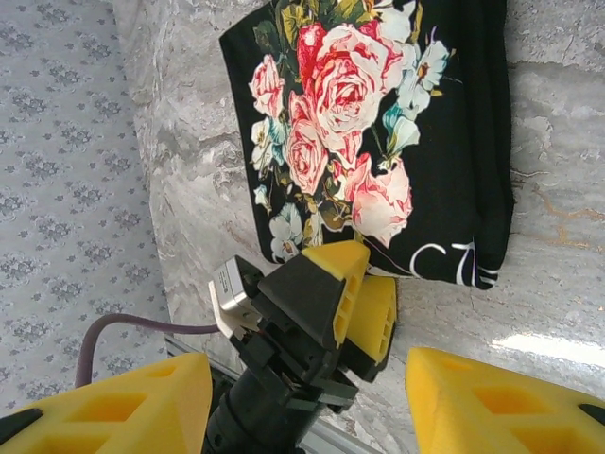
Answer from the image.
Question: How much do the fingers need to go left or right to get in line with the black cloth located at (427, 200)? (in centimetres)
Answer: Right: 6.7 centimetres.

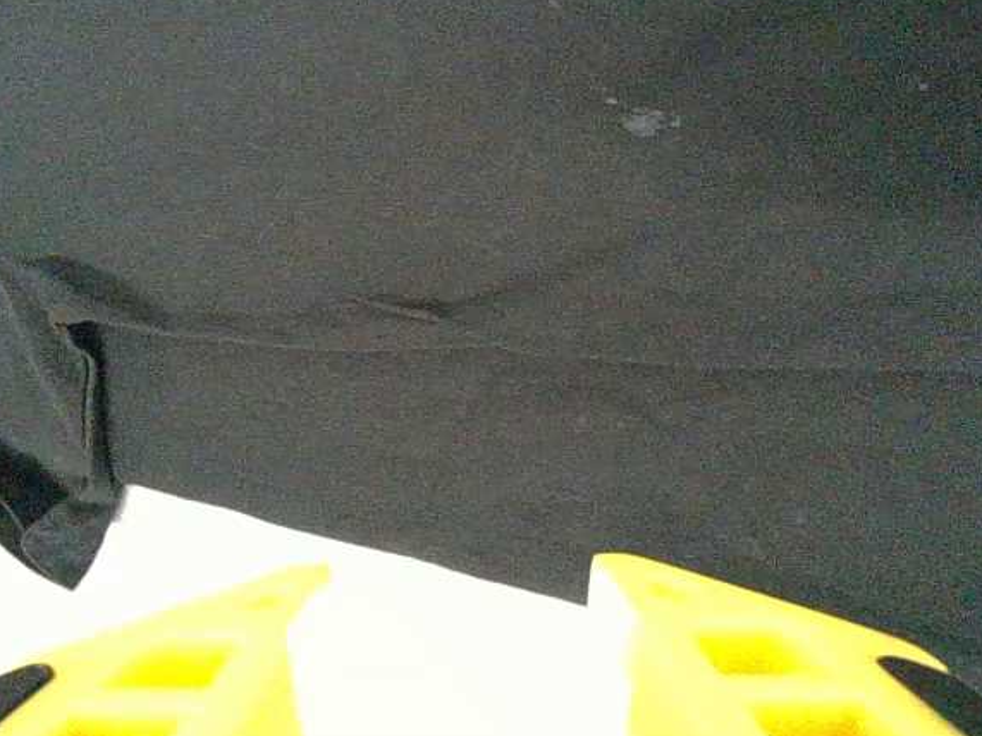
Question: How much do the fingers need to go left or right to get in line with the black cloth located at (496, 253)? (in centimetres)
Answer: Right: 1.1 centimetres.

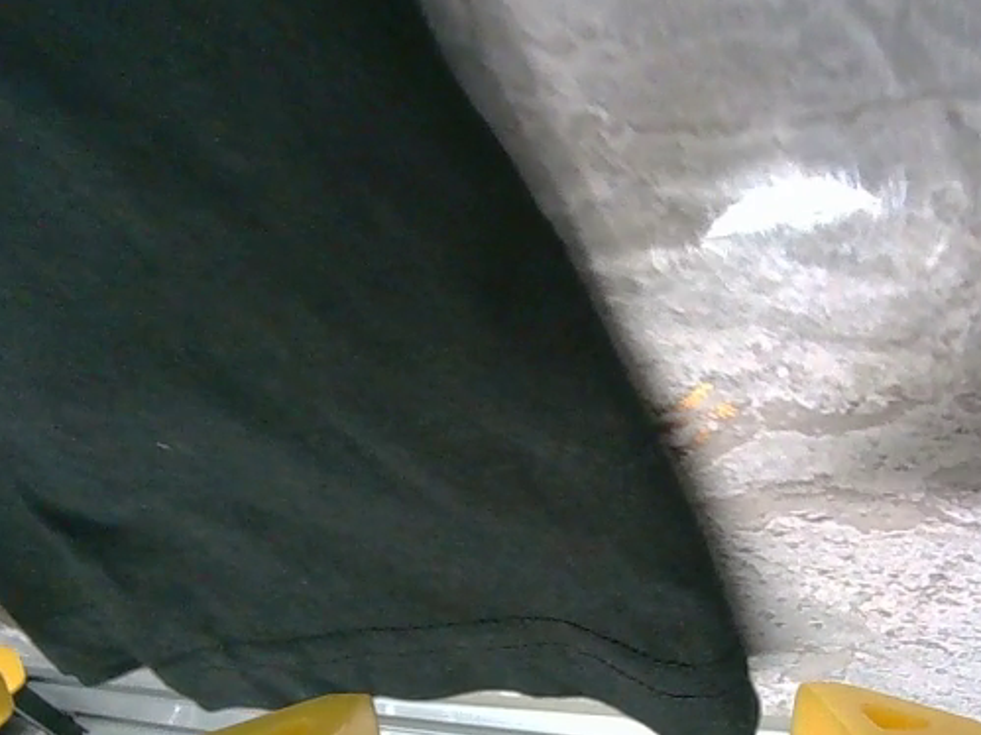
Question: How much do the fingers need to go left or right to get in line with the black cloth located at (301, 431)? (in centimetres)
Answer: Left: 4.8 centimetres.

